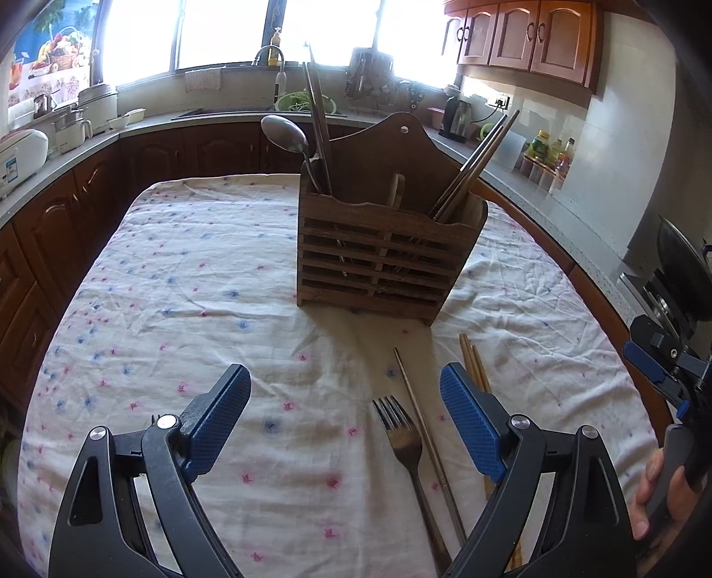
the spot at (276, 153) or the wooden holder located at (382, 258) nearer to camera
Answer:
wooden holder located at (382, 258)
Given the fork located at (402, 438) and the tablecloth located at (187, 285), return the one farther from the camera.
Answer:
tablecloth
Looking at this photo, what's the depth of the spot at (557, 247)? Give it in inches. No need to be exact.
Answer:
19
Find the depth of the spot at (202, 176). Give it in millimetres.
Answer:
1053
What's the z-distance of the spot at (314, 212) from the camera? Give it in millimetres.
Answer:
203
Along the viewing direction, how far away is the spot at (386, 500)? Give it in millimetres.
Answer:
146
